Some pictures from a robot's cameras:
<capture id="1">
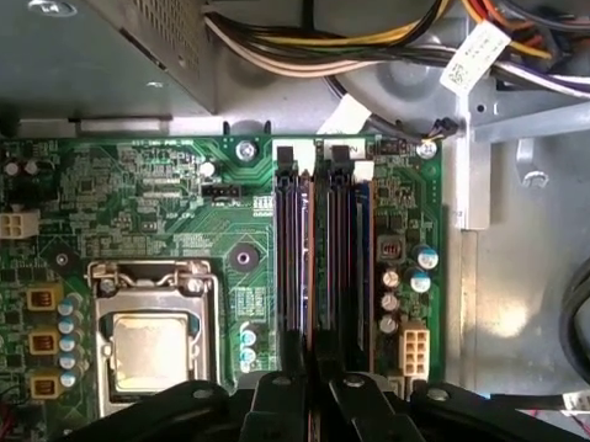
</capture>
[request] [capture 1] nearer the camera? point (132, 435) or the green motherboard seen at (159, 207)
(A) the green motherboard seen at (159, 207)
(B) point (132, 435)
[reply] B
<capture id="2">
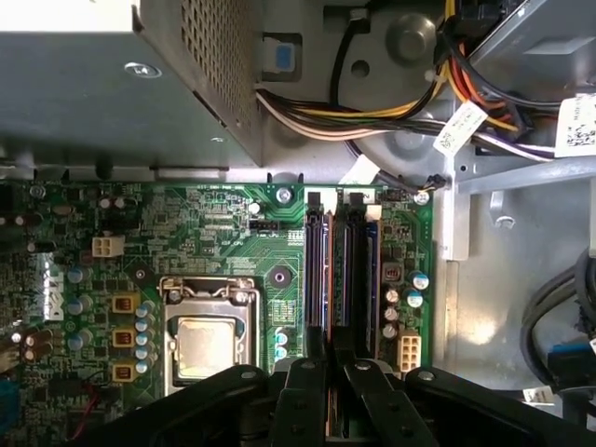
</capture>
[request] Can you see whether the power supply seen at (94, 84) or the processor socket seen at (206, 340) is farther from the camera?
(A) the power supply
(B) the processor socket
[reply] B
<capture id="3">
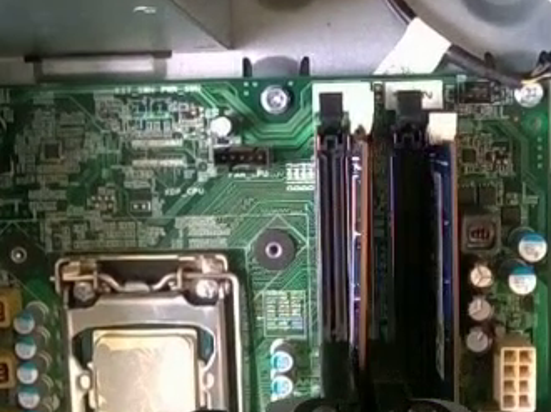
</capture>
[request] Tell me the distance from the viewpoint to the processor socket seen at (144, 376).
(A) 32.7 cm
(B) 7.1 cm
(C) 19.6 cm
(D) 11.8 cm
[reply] C
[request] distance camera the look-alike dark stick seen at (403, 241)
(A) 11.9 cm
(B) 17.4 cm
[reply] B
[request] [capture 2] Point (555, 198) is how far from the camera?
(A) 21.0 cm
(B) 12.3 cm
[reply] A
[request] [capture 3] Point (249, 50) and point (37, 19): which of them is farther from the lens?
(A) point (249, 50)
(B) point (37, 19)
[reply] A
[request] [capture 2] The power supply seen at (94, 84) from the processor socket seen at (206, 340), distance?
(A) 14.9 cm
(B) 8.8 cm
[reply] A
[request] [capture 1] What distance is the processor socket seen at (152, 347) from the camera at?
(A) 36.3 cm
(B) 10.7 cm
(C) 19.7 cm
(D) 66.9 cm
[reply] C
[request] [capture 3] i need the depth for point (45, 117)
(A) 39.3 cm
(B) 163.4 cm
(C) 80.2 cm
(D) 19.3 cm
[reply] D
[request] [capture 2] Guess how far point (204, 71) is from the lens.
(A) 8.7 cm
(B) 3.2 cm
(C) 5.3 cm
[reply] A
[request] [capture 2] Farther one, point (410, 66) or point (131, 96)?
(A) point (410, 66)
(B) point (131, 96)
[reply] A
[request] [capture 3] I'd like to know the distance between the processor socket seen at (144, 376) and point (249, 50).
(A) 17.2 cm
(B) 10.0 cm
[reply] B
